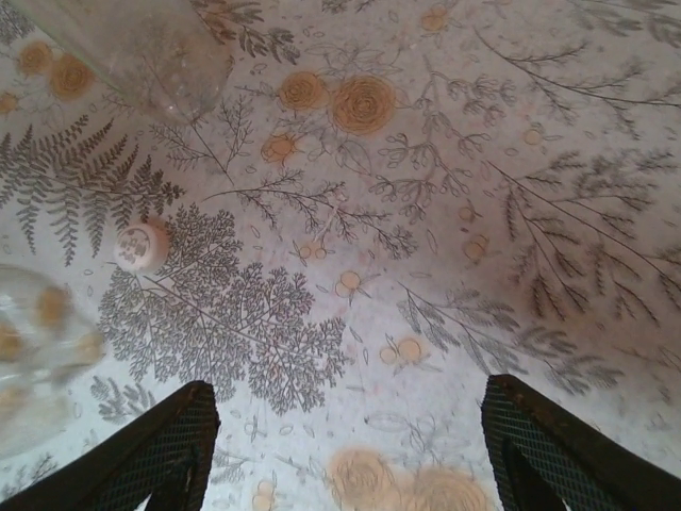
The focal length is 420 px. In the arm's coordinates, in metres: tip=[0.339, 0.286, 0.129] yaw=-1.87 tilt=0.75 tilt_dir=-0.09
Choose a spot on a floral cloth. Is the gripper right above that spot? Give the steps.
Floral cloth: pixel (421, 201)
Going straight down, the gripper lands at: (393, 382)
Gap right in the image ≈ 0.019 m
Gap up in the image ≈ 0.094 m
Image right, in the arm's axes = (cos(yaw), sin(yaw)) = (cos(-1.87), sin(-1.87)) = (-0.295, -0.956)
Image up, in the arm's axes = (-sin(yaw), cos(yaw)) = (0.956, -0.295)
Move = gap right * image right + gap up * image up = 0.019 * (-0.295, -0.956) + 0.094 * (0.956, -0.295) = (0.084, -0.046) m
Goal = tip + move = (0.339, 0.286) + (0.084, -0.046) = (0.423, 0.240) m
Distance to move = sqrt(0.084^2 + (-0.046)^2) = 0.096 m
Lined up (within 0.02 m)? 0.096 >= 0.02, so no
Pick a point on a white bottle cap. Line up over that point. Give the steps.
White bottle cap: pixel (140, 250)
Going straight down, the gripper lands at: (393, 382)
Gap right in the image ≈ -0.140 m
Gap up in the image ≈ 0.073 m
Image right, in the arm's axes = (cos(yaw), sin(yaw)) = (cos(-1.87), sin(-1.87)) = (-0.295, -0.956)
Image up, in the arm's axes = (-sin(yaw), cos(yaw)) = (0.956, -0.295)
Move = gap right * image right + gap up * image up = -0.140 * (-0.295, -0.956) + 0.073 * (0.956, -0.295) = (0.111, 0.112) m
Goal = tip + move = (0.339, 0.286) + (0.111, 0.112) = (0.450, 0.398) m
Distance to move = sqrt(0.111^2 + 0.112^2) = 0.158 m
Lined up before the move (within 0.02 m)? 0.158 >= 0.02, so no
